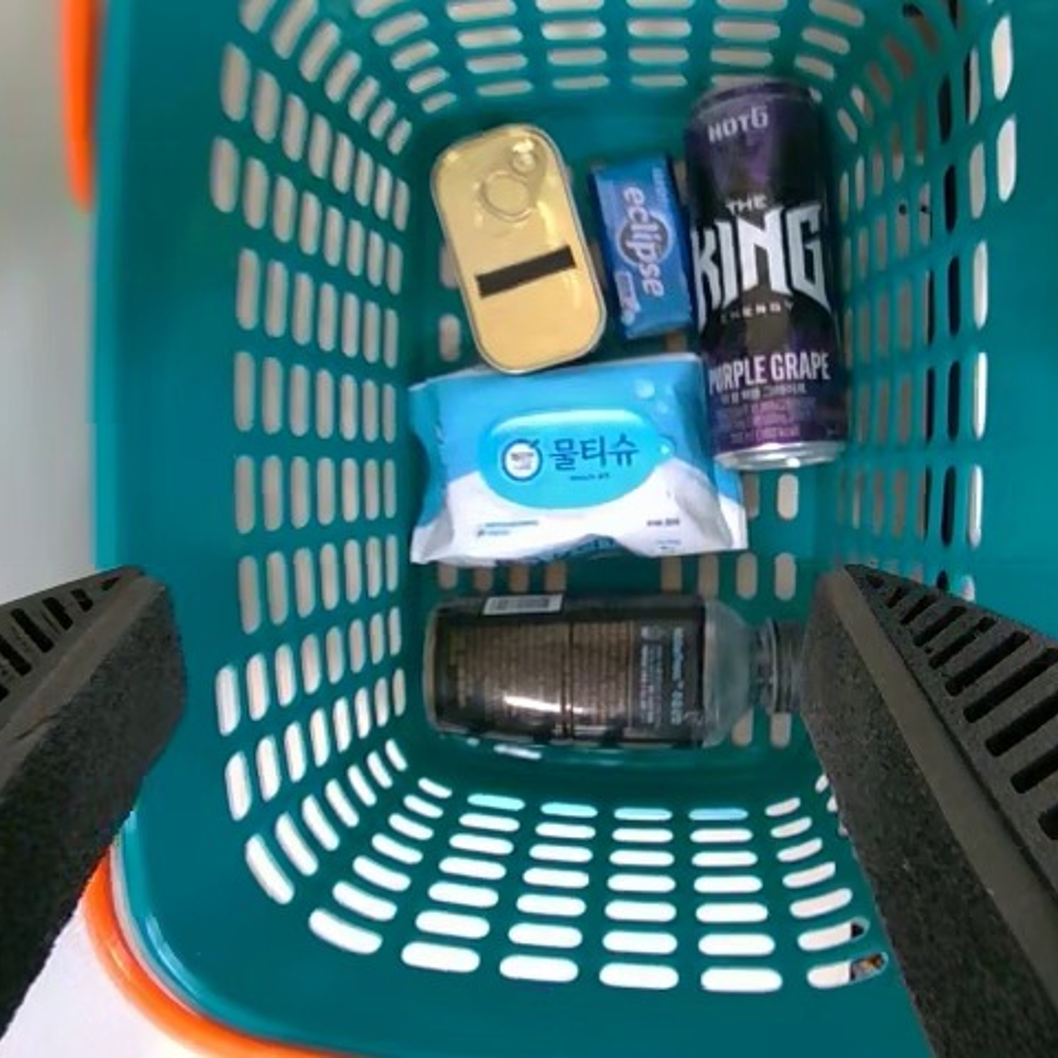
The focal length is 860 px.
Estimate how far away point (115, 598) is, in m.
0.106
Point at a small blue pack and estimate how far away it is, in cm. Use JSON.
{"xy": [642, 243], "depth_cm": 38.3}
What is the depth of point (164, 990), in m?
0.247
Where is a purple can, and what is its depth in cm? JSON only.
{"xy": [763, 267], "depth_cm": 34.0}
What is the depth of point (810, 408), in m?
0.339
